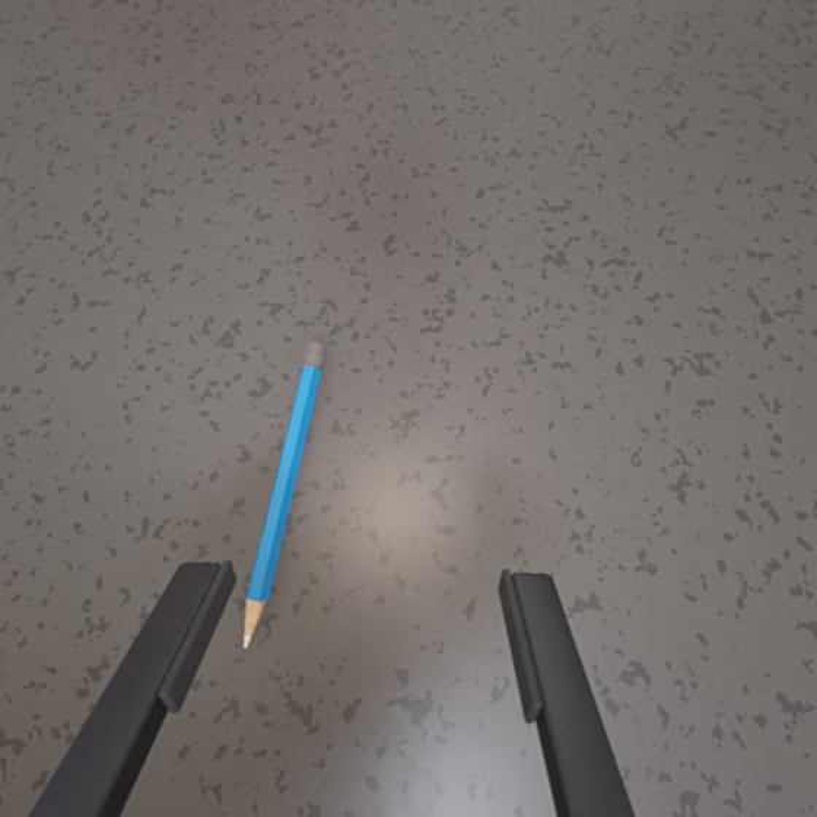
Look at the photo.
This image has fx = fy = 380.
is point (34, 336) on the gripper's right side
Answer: no
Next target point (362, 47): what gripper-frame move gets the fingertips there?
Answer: Approximately 2.3 centimetres to the left, 18.1 centimetres up and 28.0 centimetres forward.
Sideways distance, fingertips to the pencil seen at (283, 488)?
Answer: It comes to 4.3 centimetres to the left.
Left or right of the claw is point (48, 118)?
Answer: Pretty sure it's left.
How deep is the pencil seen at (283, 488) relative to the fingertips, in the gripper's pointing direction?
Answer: The pencil seen at (283, 488) is 5.0 centimetres ahead.
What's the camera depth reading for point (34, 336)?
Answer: Around 20.0 centimetres.
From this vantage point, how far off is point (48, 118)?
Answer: About 24.6 centimetres from the camera.
